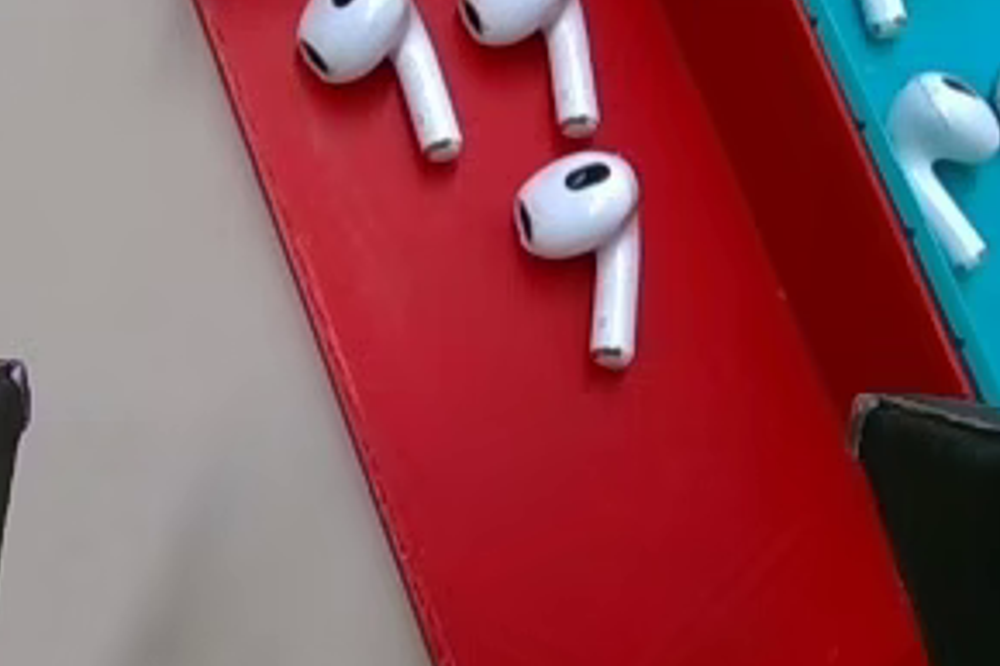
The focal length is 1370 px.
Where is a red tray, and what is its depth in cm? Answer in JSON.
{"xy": [639, 553], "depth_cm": 19.2}
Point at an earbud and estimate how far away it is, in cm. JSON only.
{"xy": [356, 18], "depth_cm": 19.5}
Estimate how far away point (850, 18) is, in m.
0.224
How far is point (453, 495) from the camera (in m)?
0.190
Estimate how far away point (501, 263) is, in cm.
20.1
